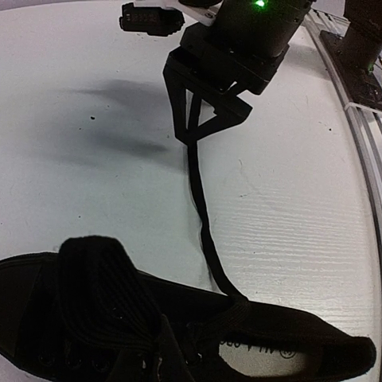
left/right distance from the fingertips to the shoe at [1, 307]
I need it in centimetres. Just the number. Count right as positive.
-9.3

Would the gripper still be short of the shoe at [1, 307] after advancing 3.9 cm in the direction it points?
No.

